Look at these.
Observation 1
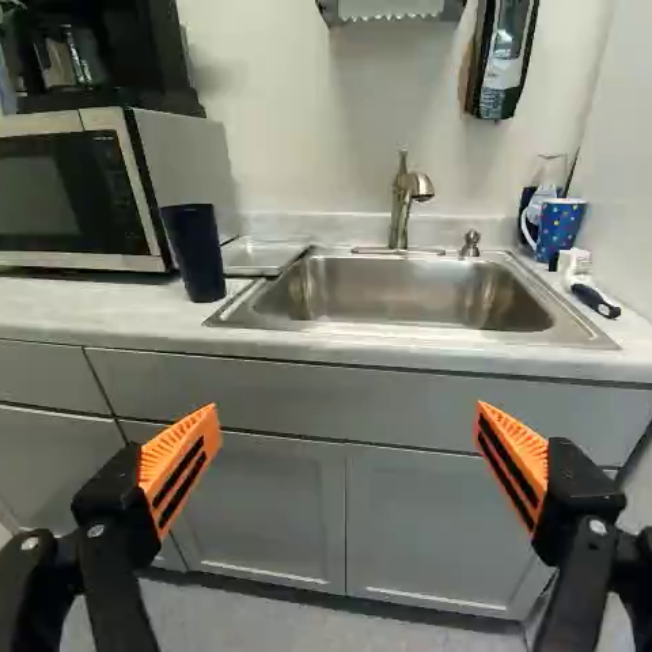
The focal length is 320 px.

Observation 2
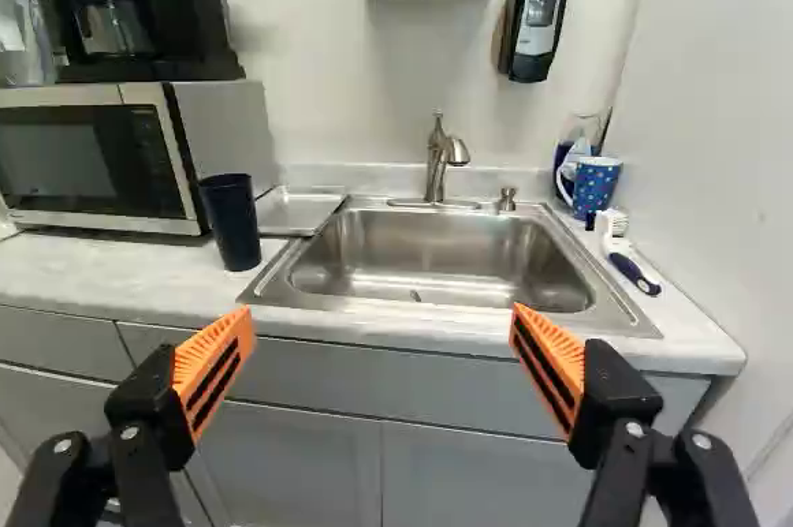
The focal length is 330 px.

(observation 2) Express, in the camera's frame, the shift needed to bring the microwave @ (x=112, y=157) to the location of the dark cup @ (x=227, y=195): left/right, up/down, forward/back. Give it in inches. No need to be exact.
right 10 inches, down 3 inches, back 3 inches
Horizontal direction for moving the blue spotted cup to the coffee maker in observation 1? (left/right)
left
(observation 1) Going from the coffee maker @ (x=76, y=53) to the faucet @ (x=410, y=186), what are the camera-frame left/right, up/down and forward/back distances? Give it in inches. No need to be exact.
right 26 inches, down 10 inches, forward 2 inches
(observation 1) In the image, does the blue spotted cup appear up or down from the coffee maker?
down
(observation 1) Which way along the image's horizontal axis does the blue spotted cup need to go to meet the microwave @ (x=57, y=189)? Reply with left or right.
left
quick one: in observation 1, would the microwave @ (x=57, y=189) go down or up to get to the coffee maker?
up
